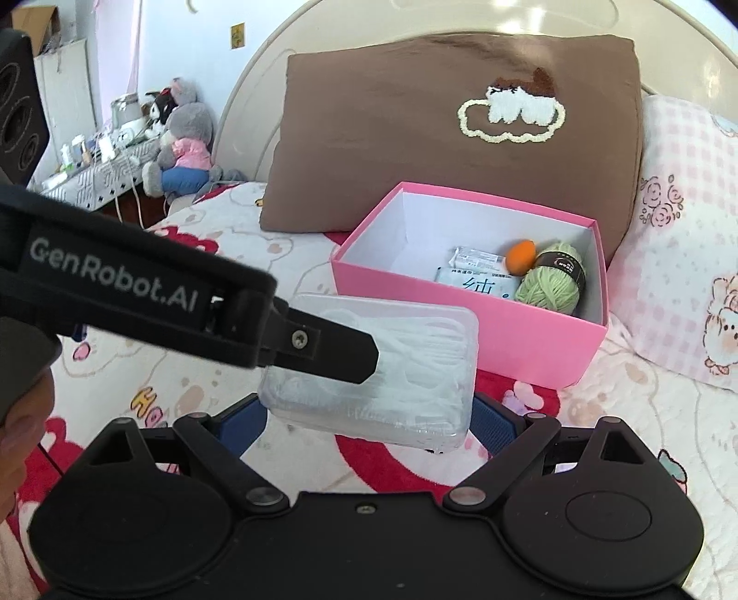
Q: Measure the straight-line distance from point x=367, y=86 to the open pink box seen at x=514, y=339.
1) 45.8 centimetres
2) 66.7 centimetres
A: 1)
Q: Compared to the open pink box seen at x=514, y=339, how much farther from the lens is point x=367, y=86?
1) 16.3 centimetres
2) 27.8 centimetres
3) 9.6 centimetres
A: 1)
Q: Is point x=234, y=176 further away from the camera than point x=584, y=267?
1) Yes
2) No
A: 1)
